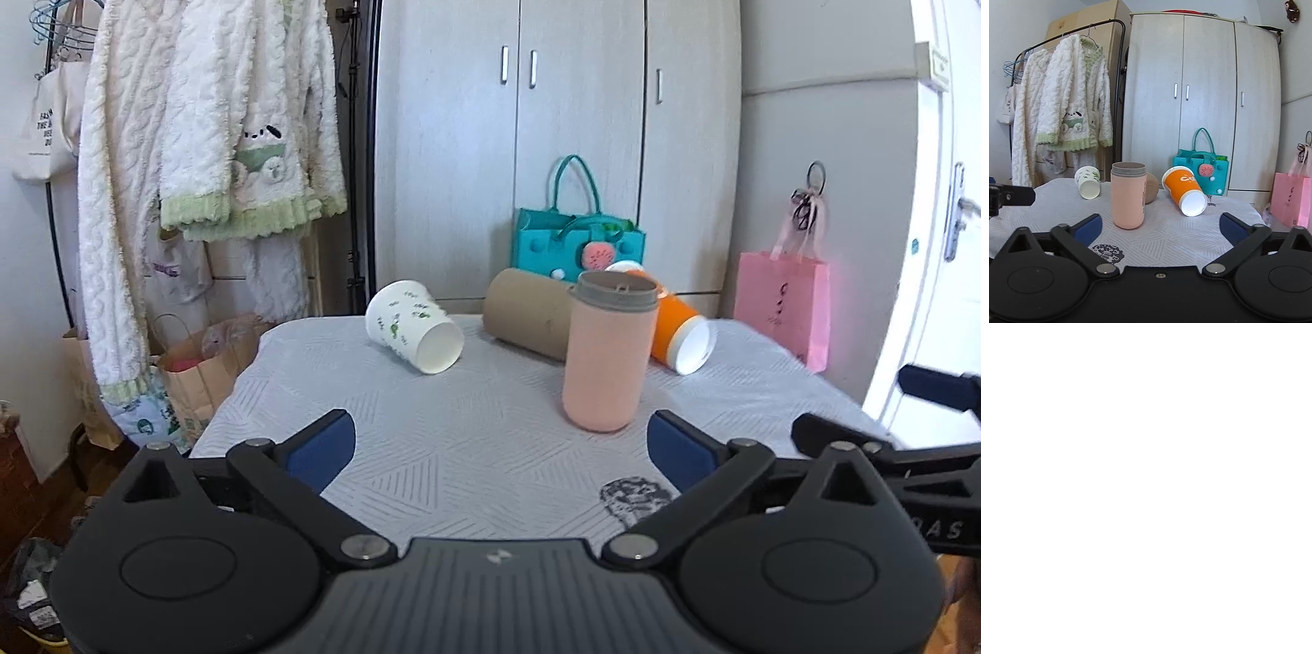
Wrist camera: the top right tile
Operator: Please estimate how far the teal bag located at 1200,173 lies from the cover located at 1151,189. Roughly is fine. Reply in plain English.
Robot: The distance from the teal bag located at 1200,173 to the cover located at 1151,189 is 55 cm.
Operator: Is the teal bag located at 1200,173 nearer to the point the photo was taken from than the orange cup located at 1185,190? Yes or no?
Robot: no
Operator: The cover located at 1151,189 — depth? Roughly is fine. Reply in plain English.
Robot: The distance between the camera and the cover located at 1151,189 comes out to 42 cm.
